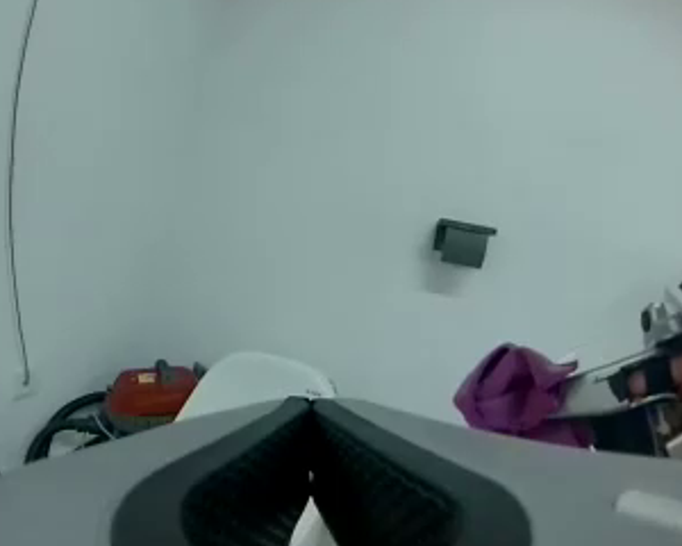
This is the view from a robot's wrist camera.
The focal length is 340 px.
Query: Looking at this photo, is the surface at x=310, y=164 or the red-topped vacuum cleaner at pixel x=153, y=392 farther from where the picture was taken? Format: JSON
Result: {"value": "surface at x=310, y=164"}
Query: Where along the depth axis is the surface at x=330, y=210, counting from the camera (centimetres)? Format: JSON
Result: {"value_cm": 119.8}
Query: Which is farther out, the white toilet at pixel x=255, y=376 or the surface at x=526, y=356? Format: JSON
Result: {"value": "white toilet at pixel x=255, y=376"}
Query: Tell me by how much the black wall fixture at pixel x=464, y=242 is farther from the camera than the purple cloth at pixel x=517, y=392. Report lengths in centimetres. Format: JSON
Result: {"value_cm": 82.2}
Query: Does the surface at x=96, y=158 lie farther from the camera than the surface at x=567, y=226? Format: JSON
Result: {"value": false}
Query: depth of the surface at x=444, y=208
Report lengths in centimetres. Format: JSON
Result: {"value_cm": 113.2}
